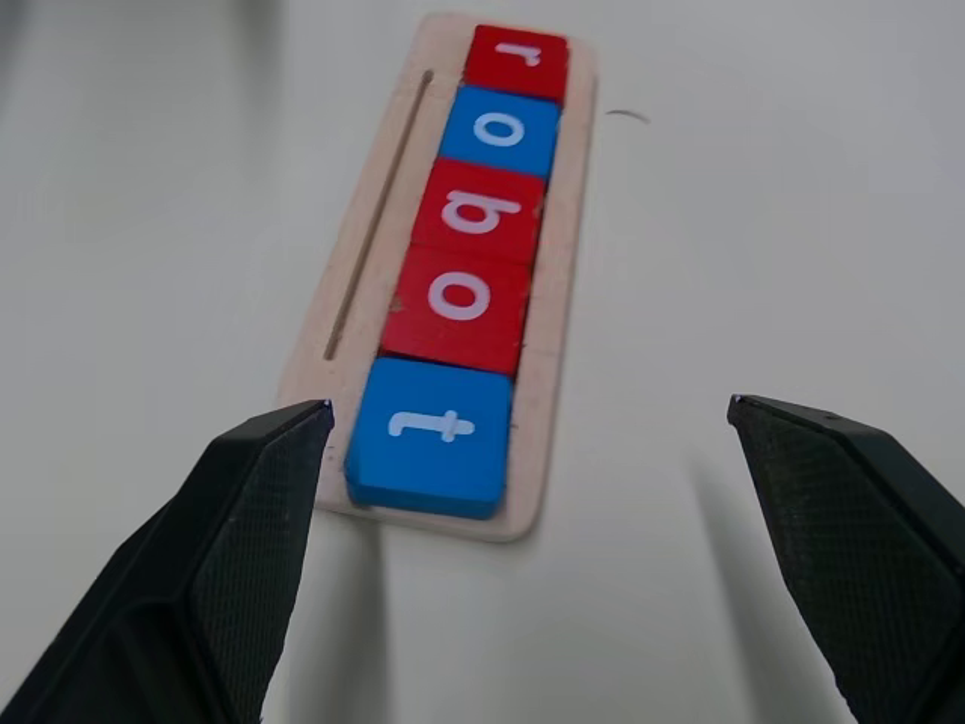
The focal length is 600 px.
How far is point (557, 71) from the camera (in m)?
0.185
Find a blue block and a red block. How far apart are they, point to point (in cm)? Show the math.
Blue block: at (430, 436), depth ≈ 12.4 cm
Red block: at (457, 312), depth ≈ 13.9 cm
Difference in the image plane ≈ 2.8 cm
Depth difference = 13.9 - 12.4 = 1.5 cm
Total distance = sqrt(difference in the image plane^2 + depth difference^2) = sqrt(2.8^2 + 1.5^2) = 3.2 cm
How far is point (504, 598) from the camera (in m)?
0.120
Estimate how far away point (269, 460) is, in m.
0.076
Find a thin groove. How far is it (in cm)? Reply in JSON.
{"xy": [427, 76], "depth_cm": 18.2}
